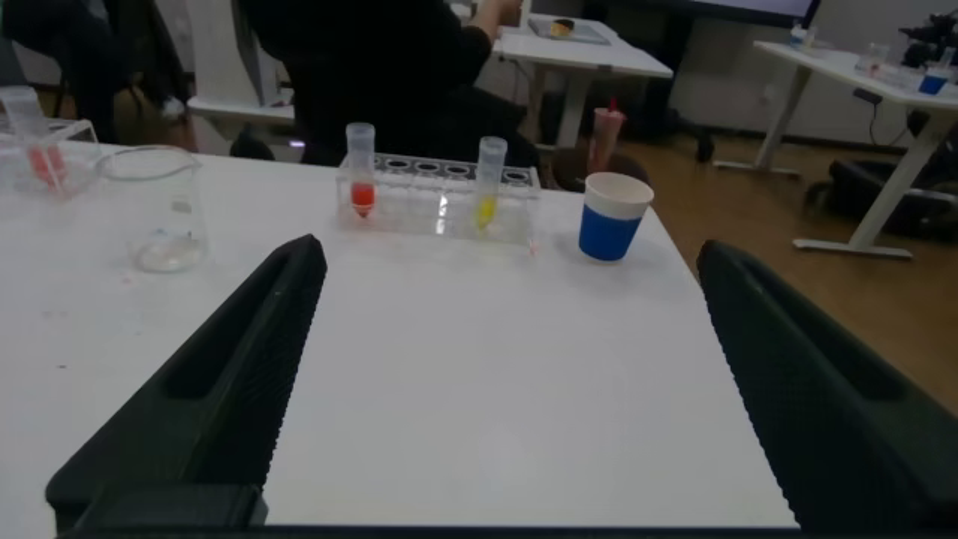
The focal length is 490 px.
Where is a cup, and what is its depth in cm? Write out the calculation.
Position in the image: (620, 195)
Opposite edges: (611, 260), (621, 174)
Span in the image = √((621 − 611)² + (260 − 174)²) = 87 px
Actual span ≈ 10.6 cm
Distance = focal length × actual span / span in the image = 490 × 10.6 / 87 = 59.7 cm
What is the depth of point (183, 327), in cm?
43.4
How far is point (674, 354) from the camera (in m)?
0.47
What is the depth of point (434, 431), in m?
0.37
